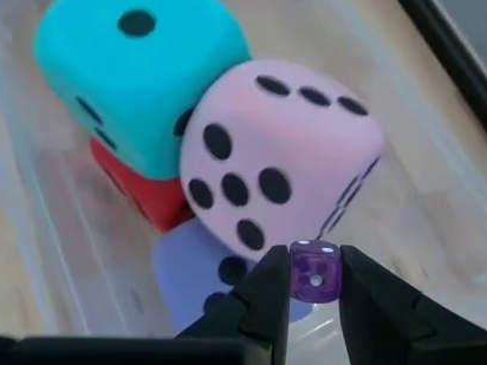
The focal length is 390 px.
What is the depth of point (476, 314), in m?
0.305
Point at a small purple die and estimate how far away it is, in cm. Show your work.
Location: (315, 271)
Opposite edges: (314, 240), (317, 302)
Size in the image = sqrt((317 - 314)**2 + (302 - 240)**2) = 62 px
Real size ~ 1.7 cm
Distance from the camera = focal length * real size / size in the image = 390 * 1.7 / 62 = 10.7 cm
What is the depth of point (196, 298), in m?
0.211
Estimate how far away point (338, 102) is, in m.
0.187
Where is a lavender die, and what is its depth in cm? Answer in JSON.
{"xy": [182, 271], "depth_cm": 21.7}
